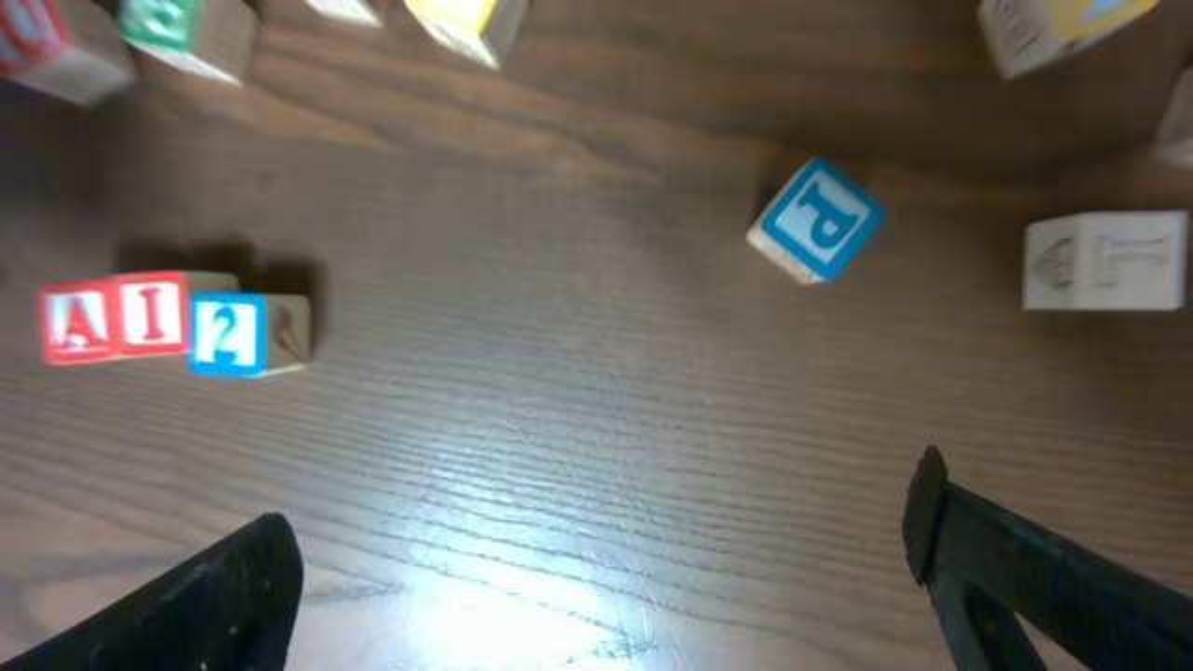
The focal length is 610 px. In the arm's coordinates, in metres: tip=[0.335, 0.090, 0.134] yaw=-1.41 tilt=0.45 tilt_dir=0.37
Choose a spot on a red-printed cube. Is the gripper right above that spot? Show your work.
Red-printed cube: pixel (81, 327)
Going straight down, the gripper lands at: (627, 425)
Gap right in the picture ~ -0.205 m
Gap up in the picture ~ 0.037 m
Picture right, in the arm's axes = (cos(yaw), sin(yaw)) = (cos(-1.41), sin(-1.41)) = (0.160, -0.987)
Picture up, in the arm's axes = (-sin(yaw), cos(yaw)) = (0.987, 0.160)
Move = gap right * picture right + gap up * picture up = -0.205 * (0.160, -0.987) + 0.037 * (0.987, 0.160) = (0.004, 0.208) m
New position = tip + move = (0.335, 0.090) + (0.004, 0.208) = (0.339, 0.298) m
Length of the move = sqrt(0.004**2 + 0.208**2) = 0.208 m
Lined up (within 0.02 m)? 0.208 >= 0.02, so no
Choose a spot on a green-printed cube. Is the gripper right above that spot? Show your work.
Green-printed cube: pixel (196, 34)
Going straight down, the gripper lands at: (627, 425)
Gap right in the picture ~ -0.156 m
Gap up in the picture ~ 0.144 m
Picture right, in the arm's axes = (cos(yaw), sin(yaw)) = (cos(-1.41), sin(-1.41)) = (0.160, -0.987)
Picture up, in the arm's axes = (-sin(yaw), cos(yaw)) = (0.987, 0.160)
Move = gap right * picture right + gap up * picture up = -0.156 * (0.160, -0.987) + 0.144 * (0.987, 0.160) = (0.117, 0.177) m
New position = tip + move = (0.335, 0.090) + (0.117, 0.177) = (0.452, 0.267) m
Length of the move = sqrt(0.117**2 + 0.177**2) = 0.212 m
Lined up (within 0.02 m)? 0.212 >= 0.02, so no
